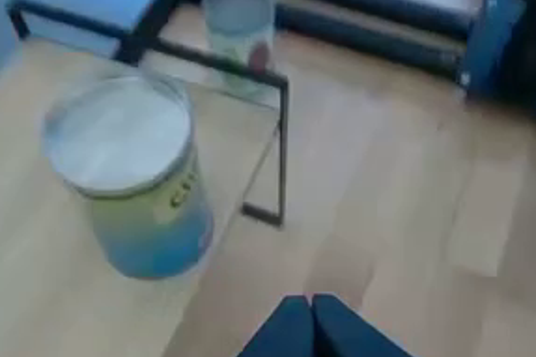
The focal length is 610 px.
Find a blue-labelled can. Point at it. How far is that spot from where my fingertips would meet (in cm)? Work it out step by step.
Where the fingertips would meet: at (304, 321), depth ≈ 11.0 cm
Blue-labelled can: at (120, 150), depth ≈ 27.1 cm
Forward = object depth - fingertip depth = 27.1 - 11.0 = 16.1 cm
Right of the fingertips ≈ -6.7 cm
Down from the fingertips ≈ -4.8 cm
Straight-line distance = √(forward² + right² + down²) = √(16.1² + (-6.7)² + (-4.8)²) = 18.1 cm
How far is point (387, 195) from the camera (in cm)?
53.8
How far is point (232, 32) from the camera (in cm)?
53.4
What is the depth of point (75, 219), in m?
0.366
